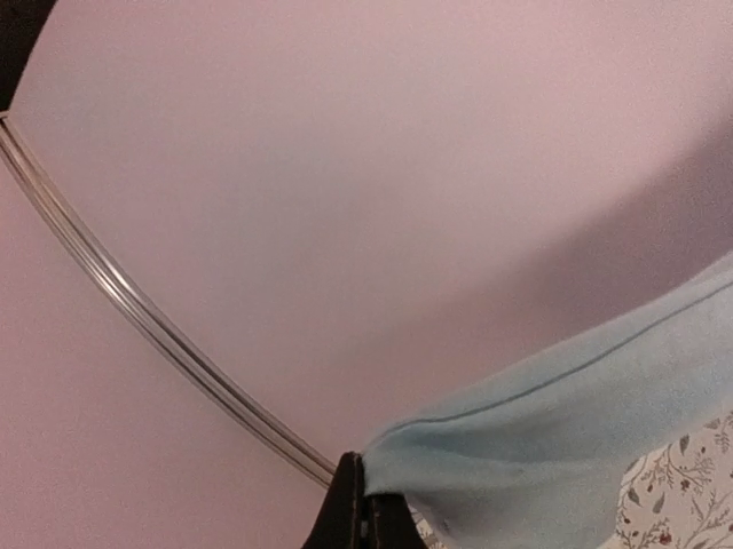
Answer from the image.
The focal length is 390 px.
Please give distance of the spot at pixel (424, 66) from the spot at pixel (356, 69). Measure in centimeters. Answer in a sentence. Taking depth into account, the spot at pixel (424, 66) and the spot at pixel (356, 69) are 6.1 centimeters apart.
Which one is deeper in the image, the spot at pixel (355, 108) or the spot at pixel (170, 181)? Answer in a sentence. Between the spot at pixel (170, 181) and the spot at pixel (355, 108), the object deeper in the scene is the spot at pixel (170, 181).
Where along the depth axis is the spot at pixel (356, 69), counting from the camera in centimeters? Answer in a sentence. From the viewpoint of this photo, the spot at pixel (356, 69) is 32.4 centimeters away.
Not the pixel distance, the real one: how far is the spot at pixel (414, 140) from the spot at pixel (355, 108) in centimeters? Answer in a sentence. Measured in 3D, the distance from the spot at pixel (414, 140) to the spot at pixel (355, 108) is 6.2 centimeters.
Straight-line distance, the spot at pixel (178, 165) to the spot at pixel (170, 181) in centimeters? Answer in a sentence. The distance of the spot at pixel (178, 165) from the spot at pixel (170, 181) is about 2.3 centimeters.
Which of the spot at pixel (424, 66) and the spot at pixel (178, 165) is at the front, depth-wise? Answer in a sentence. Comparing how far the spot at pixel (424, 66) and the spot at pixel (178, 165) are from the camera, the nearer is the spot at pixel (424, 66).
